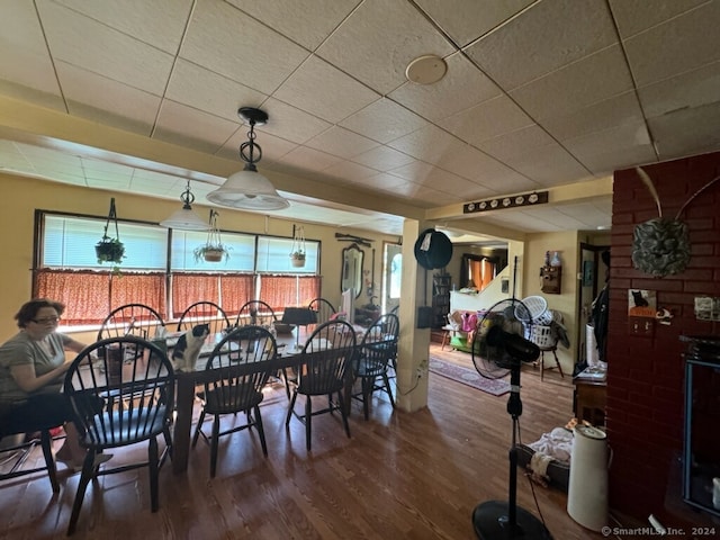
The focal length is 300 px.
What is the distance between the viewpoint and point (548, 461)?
2260 millimetres

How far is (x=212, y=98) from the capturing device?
1.40 metres

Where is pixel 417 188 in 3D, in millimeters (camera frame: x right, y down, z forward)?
(511, -720, 2664)

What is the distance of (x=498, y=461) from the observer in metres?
2.44

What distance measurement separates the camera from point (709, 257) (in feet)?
5.41

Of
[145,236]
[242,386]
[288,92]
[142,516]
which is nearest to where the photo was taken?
[288,92]

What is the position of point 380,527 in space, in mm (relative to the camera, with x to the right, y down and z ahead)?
(122, 1505, 1768)

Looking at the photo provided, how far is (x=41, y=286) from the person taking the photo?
10.5 feet

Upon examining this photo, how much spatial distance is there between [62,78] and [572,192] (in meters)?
3.11

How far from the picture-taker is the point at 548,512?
1.94 m

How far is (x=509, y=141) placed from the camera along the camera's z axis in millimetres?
1697

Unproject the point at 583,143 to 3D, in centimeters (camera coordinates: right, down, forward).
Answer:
(124, -70, 167)

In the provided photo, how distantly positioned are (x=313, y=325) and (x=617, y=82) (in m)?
3.58

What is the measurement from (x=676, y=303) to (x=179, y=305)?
490cm

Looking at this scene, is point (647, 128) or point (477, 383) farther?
point (477, 383)

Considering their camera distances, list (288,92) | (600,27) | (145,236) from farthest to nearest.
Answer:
(145,236) > (288,92) > (600,27)

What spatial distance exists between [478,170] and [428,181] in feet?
1.37

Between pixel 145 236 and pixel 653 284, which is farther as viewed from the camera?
pixel 145 236

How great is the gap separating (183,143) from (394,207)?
1920 mm

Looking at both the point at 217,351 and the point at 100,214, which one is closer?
the point at 217,351

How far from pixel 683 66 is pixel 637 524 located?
246cm

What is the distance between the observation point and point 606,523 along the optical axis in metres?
1.83

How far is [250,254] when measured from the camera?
15.7 feet
